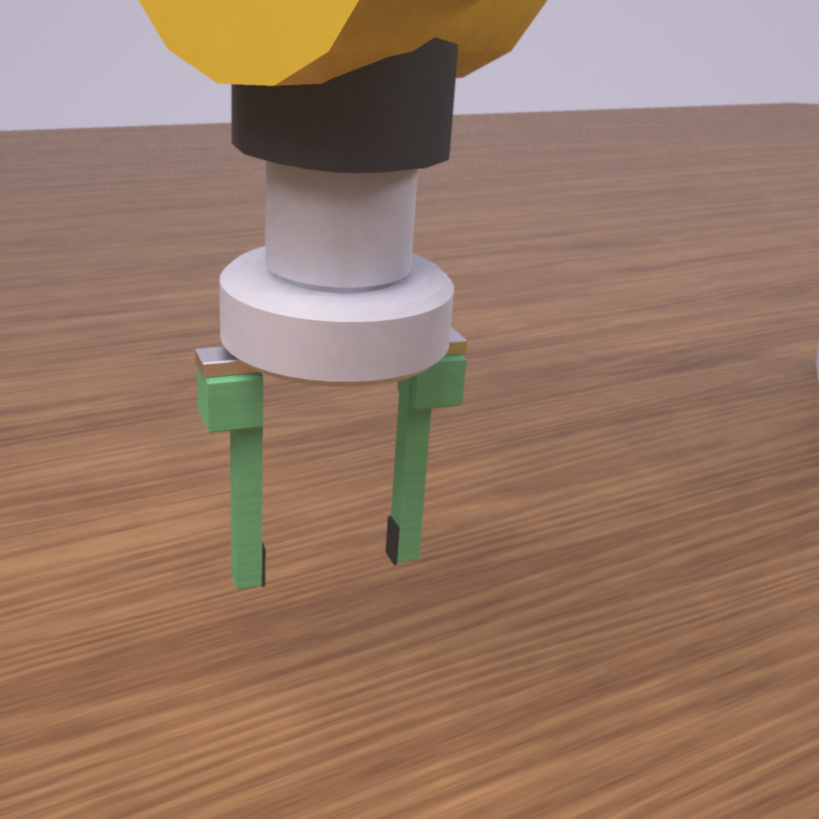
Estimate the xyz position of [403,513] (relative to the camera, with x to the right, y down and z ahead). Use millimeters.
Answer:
(-2, 42, 434)

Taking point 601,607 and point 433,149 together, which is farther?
point 601,607

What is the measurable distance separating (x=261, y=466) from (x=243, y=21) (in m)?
0.163

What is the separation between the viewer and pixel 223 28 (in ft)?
1.011

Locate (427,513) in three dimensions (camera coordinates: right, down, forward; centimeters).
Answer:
(1.1, 6.8, 69.7)

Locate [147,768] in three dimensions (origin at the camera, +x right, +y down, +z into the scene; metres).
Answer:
(-0.110, 0.151, 0.450)

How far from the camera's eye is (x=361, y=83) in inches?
12.66

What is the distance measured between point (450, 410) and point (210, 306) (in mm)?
468

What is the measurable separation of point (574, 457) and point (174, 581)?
322 millimetres

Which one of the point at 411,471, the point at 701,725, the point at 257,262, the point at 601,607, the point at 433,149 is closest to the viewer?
the point at 433,149

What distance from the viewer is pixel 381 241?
357mm

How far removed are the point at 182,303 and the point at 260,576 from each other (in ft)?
2.955

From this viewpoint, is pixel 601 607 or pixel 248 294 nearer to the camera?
pixel 248 294

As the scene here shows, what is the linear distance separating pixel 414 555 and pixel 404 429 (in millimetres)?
59

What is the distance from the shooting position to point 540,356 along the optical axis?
1054mm

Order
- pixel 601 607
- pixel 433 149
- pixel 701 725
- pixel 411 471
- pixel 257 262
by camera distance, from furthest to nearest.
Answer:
pixel 601 607 → pixel 701 725 → pixel 411 471 → pixel 257 262 → pixel 433 149

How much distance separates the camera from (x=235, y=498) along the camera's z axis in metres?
0.404

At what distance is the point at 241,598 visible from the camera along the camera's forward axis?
0.589m

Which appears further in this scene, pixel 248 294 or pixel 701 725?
pixel 701 725

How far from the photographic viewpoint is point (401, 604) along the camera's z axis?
1.911 feet

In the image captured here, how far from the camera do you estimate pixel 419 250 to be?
63.54 inches

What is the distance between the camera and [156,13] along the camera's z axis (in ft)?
1.051

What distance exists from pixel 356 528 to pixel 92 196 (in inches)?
67.77
